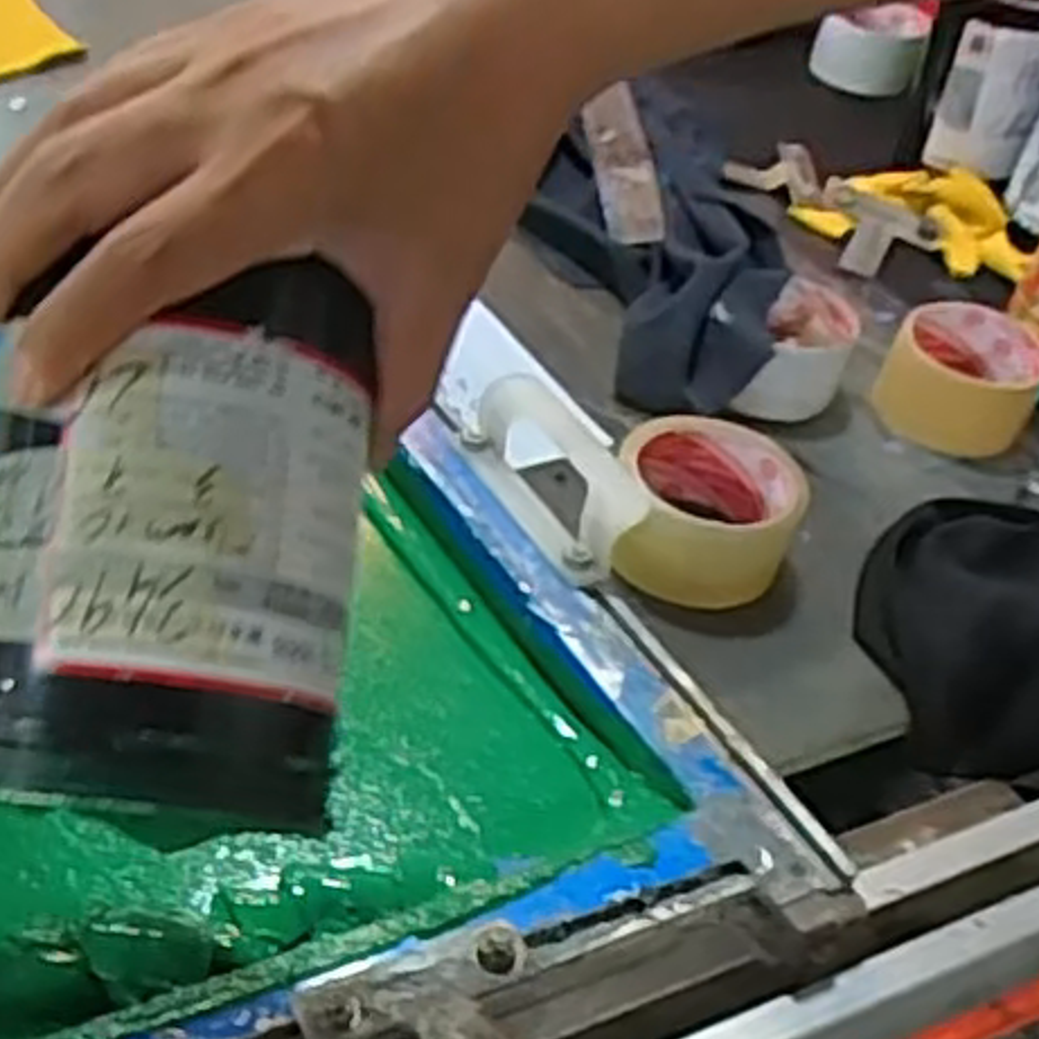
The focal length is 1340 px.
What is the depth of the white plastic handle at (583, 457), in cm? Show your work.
Edges: (492, 382), (618, 544)
Real span ≈ 9.7 cm
Span in pixels = √((618 − 492)² + (544 − 382)²) = 205 px
Distance = focal length × real span ÷ span in pixels = 1340 × 9.7 ÷ 205 = 63.4 cm
